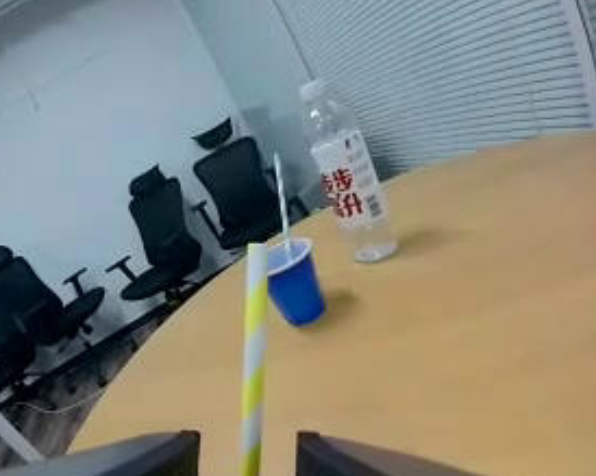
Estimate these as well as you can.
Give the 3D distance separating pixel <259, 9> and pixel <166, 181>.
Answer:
About 1.32 m, straight-line.
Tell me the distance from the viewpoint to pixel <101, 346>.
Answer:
Somewhere near 2.36 m.
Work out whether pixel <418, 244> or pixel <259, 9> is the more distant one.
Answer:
I think pixel <259, 9>.
